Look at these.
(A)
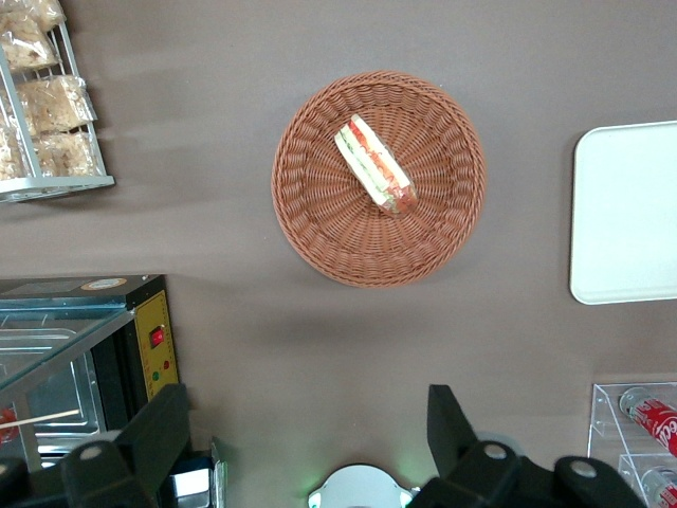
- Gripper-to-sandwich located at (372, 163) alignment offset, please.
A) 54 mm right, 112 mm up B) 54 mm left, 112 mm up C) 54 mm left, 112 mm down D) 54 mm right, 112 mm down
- A)
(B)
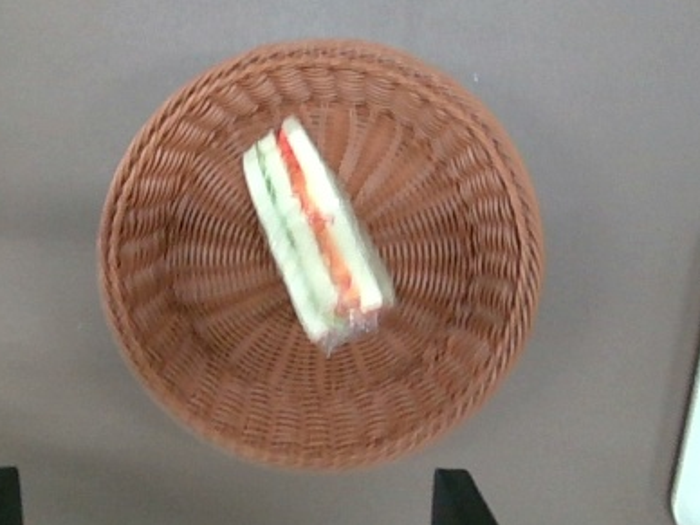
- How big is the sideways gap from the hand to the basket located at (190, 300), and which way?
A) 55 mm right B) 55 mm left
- B)
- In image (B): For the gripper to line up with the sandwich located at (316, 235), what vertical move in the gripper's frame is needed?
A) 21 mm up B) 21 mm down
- A)
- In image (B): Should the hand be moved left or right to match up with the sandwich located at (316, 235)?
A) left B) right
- B)
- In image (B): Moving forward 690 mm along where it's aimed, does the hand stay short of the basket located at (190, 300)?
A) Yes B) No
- B)
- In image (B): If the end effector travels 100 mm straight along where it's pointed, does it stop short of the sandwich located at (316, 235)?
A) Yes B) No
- A)
